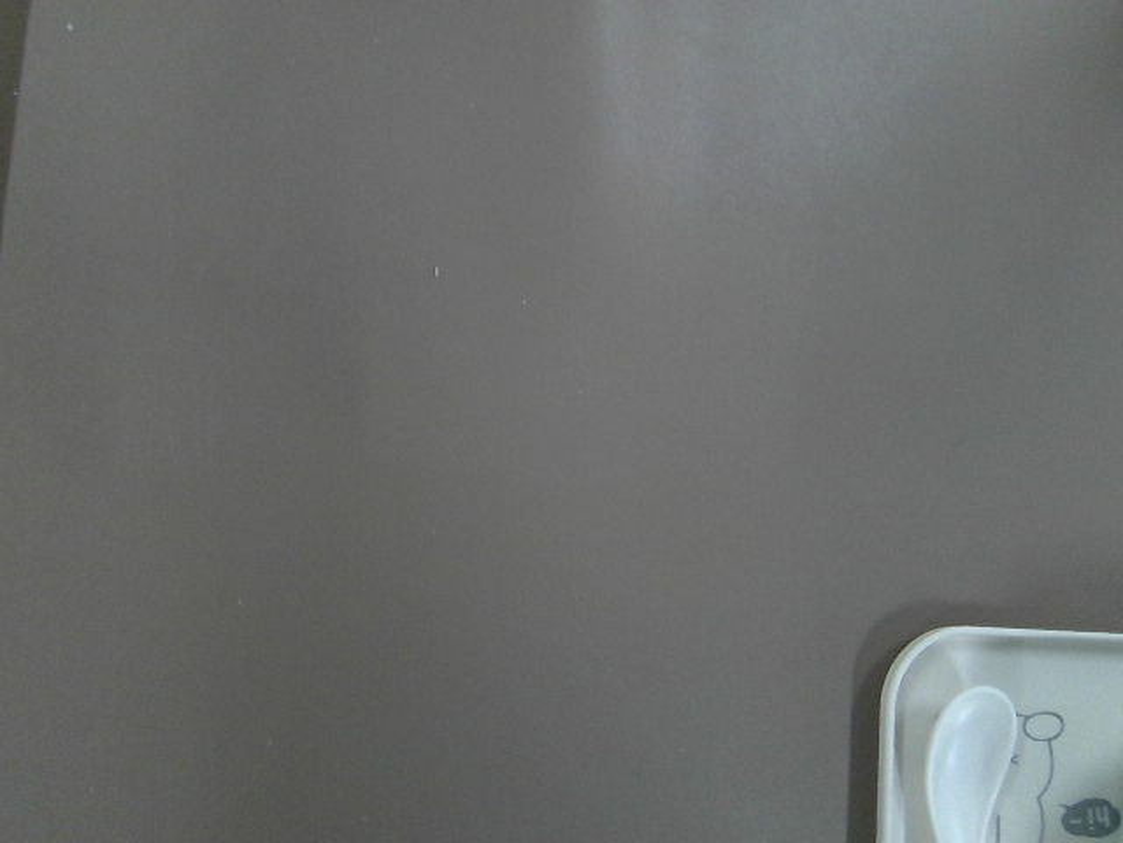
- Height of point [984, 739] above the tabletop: 0.019 m.
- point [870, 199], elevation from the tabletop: 0.000 m.
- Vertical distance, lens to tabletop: 0.314 m.
